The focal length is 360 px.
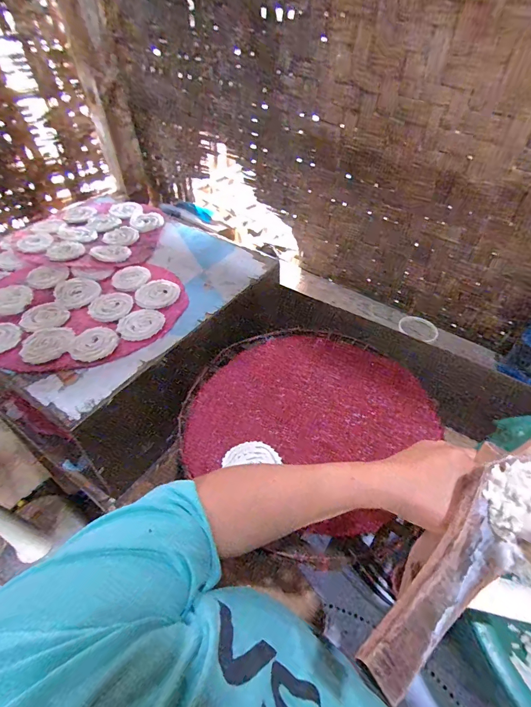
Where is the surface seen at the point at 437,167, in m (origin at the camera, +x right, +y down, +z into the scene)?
(0.313, -0.340, 0.657)

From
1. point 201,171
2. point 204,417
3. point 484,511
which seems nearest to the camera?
point 484,511

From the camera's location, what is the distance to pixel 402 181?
0.719m

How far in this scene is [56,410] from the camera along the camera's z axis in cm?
50.7

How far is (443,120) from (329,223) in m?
0.332

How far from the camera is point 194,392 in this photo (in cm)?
57.2

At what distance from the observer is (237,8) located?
729 mm

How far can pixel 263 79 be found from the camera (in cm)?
78.6

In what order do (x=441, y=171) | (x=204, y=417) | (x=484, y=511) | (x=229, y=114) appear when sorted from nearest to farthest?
1. (x=484, y=511)
2. (x=204, y=417)
3. (x=441, y=171)
4. (x=229, y=114)

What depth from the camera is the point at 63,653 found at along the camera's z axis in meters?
0.170

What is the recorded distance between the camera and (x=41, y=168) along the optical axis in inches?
42.00

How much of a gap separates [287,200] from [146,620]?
0.922 metres

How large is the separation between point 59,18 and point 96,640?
49.99 inches

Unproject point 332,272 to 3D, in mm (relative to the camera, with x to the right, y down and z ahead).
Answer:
(187, -226, 1011)

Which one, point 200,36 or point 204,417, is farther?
point 200,36

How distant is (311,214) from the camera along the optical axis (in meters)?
0.919

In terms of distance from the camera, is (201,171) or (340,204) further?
(201,171)

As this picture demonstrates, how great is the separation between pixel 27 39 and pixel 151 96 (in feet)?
0.986

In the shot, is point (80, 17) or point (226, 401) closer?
point (226, 401)

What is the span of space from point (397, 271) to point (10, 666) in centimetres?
87.7

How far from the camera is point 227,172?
1457 mm

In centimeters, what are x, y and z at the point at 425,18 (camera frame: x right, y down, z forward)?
(24.4, -51.3, 55.2)

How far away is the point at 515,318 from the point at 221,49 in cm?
86.3
